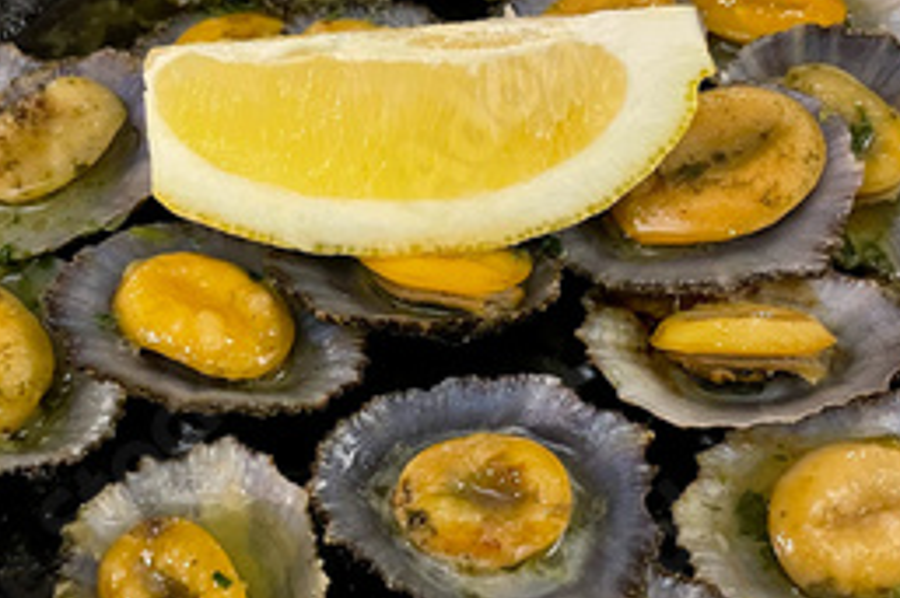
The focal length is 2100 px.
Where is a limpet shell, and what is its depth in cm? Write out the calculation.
Position in the image: (495, 410)
Edges: (316, 466), (653, 526)
Apparent size = √((653 - 316)² + (526 - 466)²) = 342 px
Physical size ≈ 4.5 cm
Distance from the camera = focal length × physical size / apparent size = 2100 × 4.5 / 342 = 27.6 cm
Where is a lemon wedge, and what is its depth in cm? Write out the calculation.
Position in the image: (421, 127)
Edges: (155, 155), (695, 99)
Apparent size = √((695 - 155)² + (155 - 99)²) = 543 px
Physical size ≈ 7.5 cm
Distance from the camera = focal length × physical size / apparent size = 2100 × 7.5 / 543 = 29.0 cm
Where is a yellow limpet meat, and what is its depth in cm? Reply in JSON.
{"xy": [873, 519], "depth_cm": 27.0}
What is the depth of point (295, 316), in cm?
29.7
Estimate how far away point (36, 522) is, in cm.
28.3
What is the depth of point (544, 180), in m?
0.288
